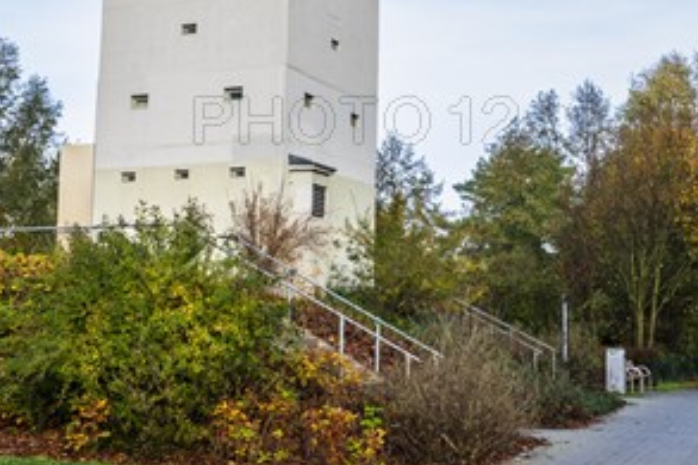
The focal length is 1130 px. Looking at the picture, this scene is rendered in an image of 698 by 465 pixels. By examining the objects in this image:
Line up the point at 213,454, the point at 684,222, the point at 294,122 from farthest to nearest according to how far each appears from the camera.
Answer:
the point at 684,222 > the point at 294,122 > the point at 213,454

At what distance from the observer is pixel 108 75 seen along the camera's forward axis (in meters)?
28.6

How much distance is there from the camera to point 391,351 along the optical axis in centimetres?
1908

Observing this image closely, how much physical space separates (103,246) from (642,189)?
87.1 ft

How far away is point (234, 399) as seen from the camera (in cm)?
1362

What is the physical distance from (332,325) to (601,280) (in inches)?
831

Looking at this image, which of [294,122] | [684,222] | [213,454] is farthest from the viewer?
[684,222]

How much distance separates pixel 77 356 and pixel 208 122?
14.4m

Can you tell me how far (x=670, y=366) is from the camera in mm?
36170

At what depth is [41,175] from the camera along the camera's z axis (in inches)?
1826

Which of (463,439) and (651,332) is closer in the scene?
(463,439)

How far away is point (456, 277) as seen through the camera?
950 inches

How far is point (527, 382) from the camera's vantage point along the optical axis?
19.1 m

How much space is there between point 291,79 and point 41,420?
14.3 m

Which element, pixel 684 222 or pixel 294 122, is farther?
pixel 684 222

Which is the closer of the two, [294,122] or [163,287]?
[163,287]

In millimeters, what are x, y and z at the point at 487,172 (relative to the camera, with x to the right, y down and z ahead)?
(6105, -2629, 49349)

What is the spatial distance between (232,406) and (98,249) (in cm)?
283

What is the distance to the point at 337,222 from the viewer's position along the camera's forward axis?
27944 mm

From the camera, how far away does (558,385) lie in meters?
19.5

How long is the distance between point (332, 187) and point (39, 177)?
21681 millimetres

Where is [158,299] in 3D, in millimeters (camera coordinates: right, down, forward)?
(-2299, 802, 13885)

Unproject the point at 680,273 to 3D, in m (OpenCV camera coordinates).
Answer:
(11.51, 1.42, 38.55)
